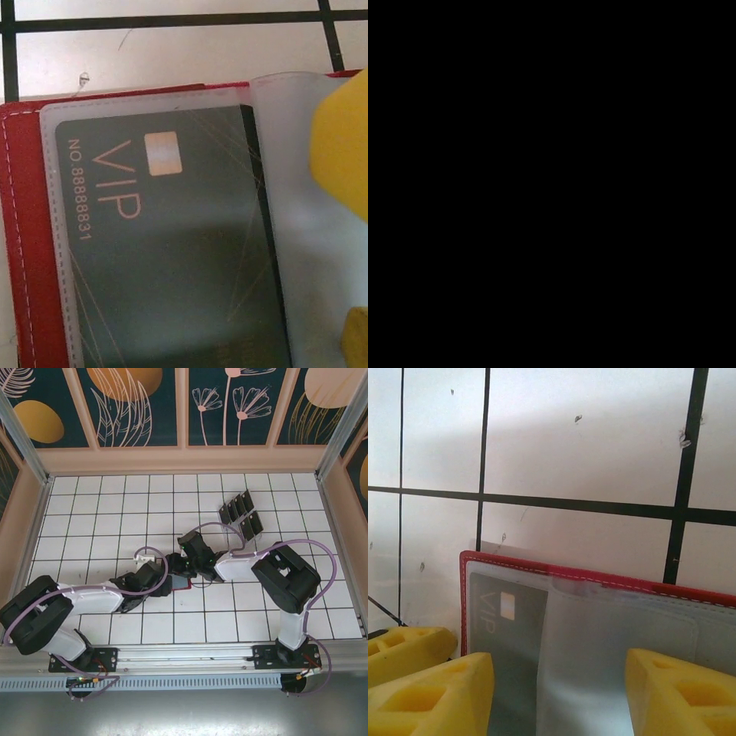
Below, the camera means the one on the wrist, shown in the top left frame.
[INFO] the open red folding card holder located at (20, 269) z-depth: 94mm
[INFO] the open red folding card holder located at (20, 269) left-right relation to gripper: Left
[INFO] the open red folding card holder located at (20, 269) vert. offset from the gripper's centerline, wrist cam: 12mm up
